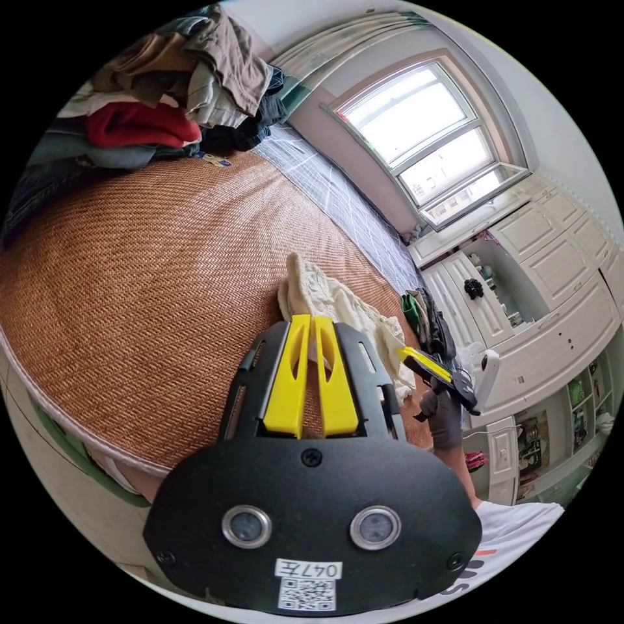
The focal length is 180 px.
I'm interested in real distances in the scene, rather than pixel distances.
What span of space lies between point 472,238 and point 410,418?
4021 mm

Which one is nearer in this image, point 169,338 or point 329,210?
point 169,338

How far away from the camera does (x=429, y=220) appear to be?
362.6 cm

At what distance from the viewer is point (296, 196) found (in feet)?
3.301

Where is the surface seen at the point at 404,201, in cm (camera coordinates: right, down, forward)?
(219.6, -286.6, 366.1)

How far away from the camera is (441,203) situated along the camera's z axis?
3671 millimetres

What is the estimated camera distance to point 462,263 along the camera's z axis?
2.877 meters

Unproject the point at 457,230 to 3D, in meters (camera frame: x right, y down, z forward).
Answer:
(3.104, -1.915, 3.025)

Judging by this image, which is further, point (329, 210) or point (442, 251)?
point (442, 251)

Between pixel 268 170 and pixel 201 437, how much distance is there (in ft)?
4.145

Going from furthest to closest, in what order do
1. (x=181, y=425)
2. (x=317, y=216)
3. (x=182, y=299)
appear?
(x=317, y=216) → (x=182, y=299) → (x=181, y=425)

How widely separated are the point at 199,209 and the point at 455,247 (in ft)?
14.516

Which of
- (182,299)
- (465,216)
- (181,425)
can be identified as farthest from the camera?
(465,216)

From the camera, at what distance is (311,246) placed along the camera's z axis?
861 millimetres

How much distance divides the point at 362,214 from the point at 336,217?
4.664ft

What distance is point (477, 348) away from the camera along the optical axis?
220.1cm

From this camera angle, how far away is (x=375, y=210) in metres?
3.851

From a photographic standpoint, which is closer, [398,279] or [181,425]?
[181,425]

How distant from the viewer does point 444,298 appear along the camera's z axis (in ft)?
9.803

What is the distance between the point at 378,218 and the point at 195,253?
4199 mm

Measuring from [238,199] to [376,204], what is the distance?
14.225ft

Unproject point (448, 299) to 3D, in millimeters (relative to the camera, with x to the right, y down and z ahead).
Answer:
(2497, -356, 2915)

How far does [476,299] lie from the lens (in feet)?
8.048
